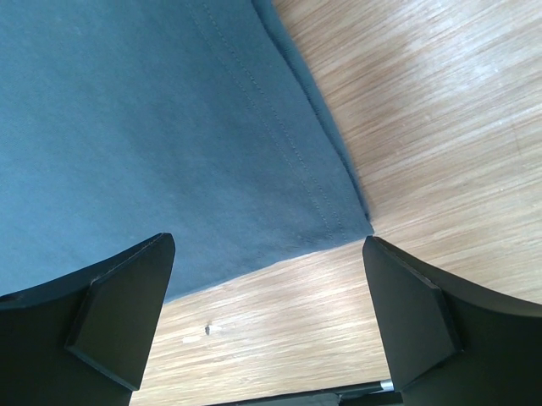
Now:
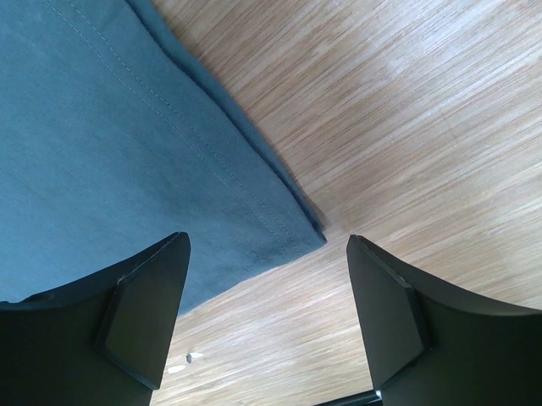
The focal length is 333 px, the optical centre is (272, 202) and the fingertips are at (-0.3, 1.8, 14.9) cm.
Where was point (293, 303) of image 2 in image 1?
[323, 288]
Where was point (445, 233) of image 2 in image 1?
[487, 238]
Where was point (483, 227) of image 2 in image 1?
[524, 238]
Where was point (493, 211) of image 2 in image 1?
[538, 224]
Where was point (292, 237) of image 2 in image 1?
[342, 224]
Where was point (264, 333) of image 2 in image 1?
[287, 315]
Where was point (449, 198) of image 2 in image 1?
[499, 206]
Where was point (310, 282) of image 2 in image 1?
[345, 270]
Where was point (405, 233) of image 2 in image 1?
[448, 233]
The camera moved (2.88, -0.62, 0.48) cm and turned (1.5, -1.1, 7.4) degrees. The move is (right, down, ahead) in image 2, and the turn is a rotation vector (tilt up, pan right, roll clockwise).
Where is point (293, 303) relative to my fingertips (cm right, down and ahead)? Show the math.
Match in image 1: (323, 288)
Lens distortion: small
With the camera's turn undone = (323, 288) rotated by (-1.5, 1.1, -7.4) degrees = (341, 290)
Parallax in x = 341 - 293 = 48 px
Pixels from centre = 341 - 272 = 69 px
Depth = (focal length * move right - pixels from centre * move ahead) / parallax = (333 * 2.88 - 69 * 0.48) / 48 = (959.04 - 33.12) / 48 = 925.92 / 48 = 19.3 cm
Right of the camera = (x - centre x) * depth / focal length = (293 - 272) * 19.3 / 333 = 1.2 cm
Down from the camera = (y - centre y) * depth / focal length = (303 - 202) * 19.3 / 333 = 5.9 cm
Offset = (right, down, depth) - fingertips = (1.2, 5.9, 19.3) - (-0.3, 1.8, 14.9) = (1.5, 4.1, 4.4) cm
Is that point where the fingertips would close? no
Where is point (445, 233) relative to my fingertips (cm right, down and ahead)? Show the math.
Match in image 1: (487, 238)
Lens distortion: small
With the camera's turn undone = (487, 238) rotated by (-1.5, 1.1, -7.4) degrees = (500, 218)
Parallax in x = 500 - 445 = 55 px
Pixels from centre = 500 - 272 = 228 px
Depth = (focal length * move right - pixels from centre * move ahead) / parallax = (333 * 2.88 - 228 * 0.48) / 55 = (959.04 - 109.44) / 55 = 849.6 / 55 = 15.4 cm
Right of the camera ~ 8.1 cm
Down from the camera ~ 1.4 cm
Offset = (right, down, depth) - fingertips = (8.1, 1.4, 15.4) - (-0.3, 1.8, 14.9) = (8.4, -0.4, 0.5) cm
Is that point where the fingertips would close? no
